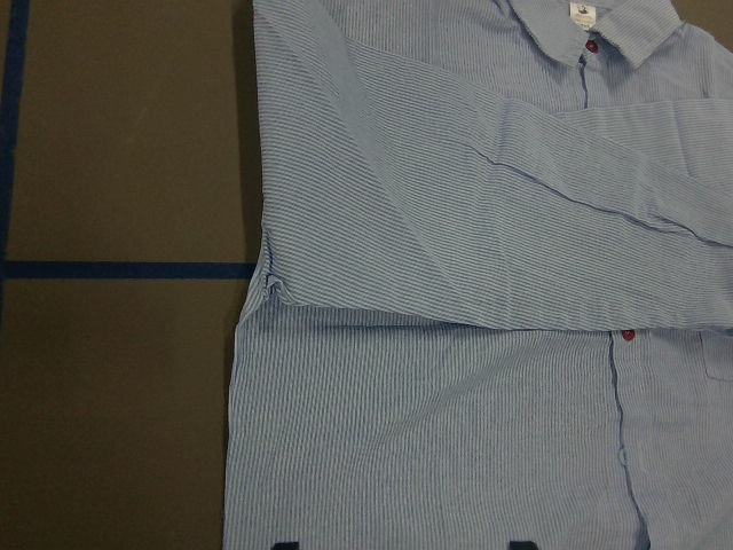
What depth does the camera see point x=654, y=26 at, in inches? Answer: approximately 18.0 in
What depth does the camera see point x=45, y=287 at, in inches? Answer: approximately 11.4 in
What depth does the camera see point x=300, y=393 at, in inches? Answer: approximately 12.3 in
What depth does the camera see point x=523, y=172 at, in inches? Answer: approximately 15.5 in
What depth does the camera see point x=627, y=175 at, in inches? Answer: approximately 16.5 in
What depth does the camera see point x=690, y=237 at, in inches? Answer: approximately 16.8 in
